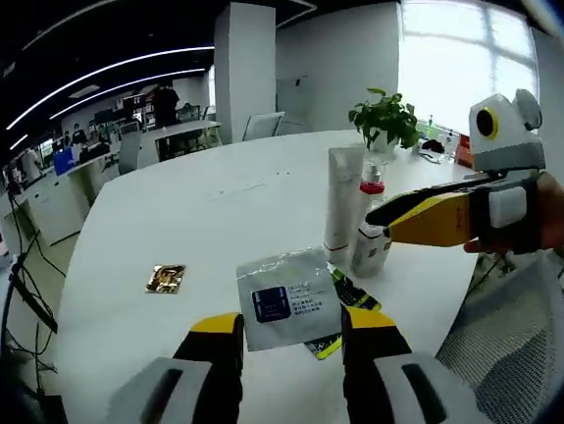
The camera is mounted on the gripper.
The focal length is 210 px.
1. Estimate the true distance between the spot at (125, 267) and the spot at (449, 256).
661mm
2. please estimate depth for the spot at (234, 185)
613mm
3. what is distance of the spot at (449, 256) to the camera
313mm
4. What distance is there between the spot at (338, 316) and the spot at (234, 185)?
549mm
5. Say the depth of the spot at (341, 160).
246mm
